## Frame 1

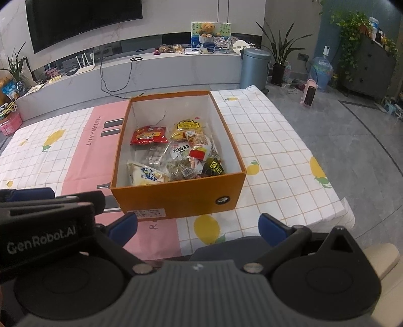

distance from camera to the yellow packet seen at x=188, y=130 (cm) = 45.1
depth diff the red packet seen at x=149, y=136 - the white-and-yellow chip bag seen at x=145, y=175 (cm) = 10.4
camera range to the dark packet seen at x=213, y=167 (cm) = 38.1
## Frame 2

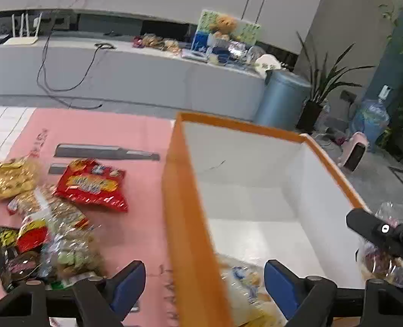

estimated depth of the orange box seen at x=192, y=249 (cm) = 22.9
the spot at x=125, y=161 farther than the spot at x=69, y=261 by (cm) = 20.6
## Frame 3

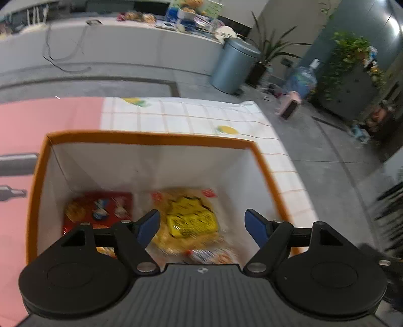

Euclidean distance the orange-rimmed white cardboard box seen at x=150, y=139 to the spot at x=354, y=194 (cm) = 179.7
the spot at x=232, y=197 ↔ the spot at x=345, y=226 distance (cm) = 126.6
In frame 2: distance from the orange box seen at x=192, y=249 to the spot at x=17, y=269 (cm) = 17.0
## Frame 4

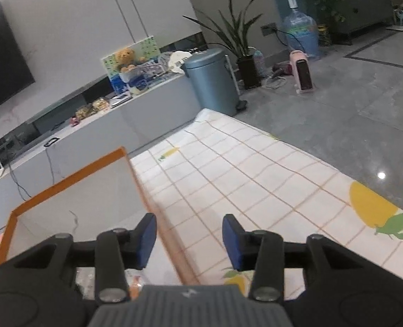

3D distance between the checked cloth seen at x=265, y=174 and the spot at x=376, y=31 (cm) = 281.3
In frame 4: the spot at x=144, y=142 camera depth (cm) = 158.3
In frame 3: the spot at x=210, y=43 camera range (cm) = 111.6
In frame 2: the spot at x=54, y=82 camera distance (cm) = 137.7
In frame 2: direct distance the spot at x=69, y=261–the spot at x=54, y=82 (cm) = 143.8
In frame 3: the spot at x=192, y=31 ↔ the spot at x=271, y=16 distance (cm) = 76.1
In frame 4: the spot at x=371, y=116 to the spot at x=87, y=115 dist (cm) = 159.6
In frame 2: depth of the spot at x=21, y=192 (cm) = 29.6
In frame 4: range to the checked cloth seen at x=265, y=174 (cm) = 38.1
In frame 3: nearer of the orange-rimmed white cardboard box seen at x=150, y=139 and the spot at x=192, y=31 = orange-rimmed white cardboard box seen at x=150, y=139
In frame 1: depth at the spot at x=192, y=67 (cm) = 146.9
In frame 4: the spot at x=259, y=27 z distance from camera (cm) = 183.1
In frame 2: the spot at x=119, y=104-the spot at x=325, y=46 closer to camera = spot at x=119, y=104
